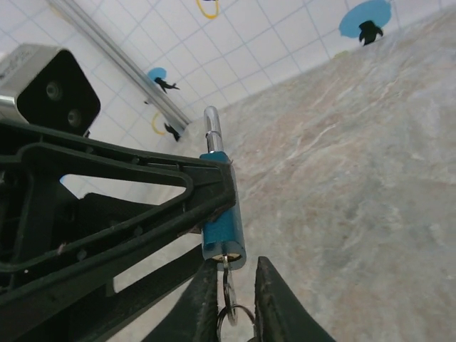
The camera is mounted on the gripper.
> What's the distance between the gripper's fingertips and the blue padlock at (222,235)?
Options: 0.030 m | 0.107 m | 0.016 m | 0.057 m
0.016 m
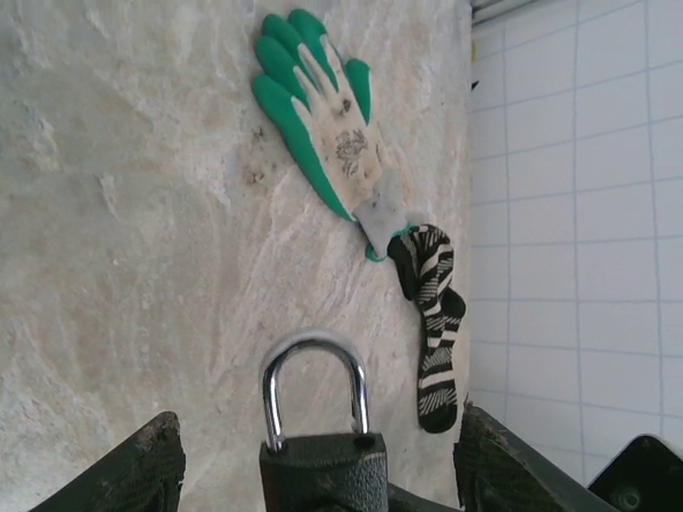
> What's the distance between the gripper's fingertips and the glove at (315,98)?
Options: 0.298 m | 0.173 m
0.298 m
